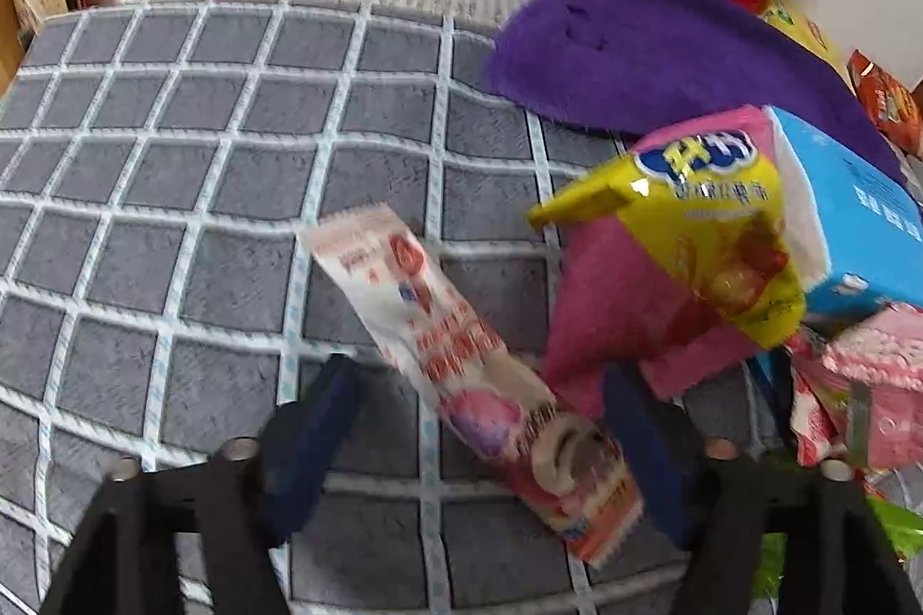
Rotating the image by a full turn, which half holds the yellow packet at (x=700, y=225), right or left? right
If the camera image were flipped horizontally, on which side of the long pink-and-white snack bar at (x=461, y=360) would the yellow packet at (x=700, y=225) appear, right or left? left
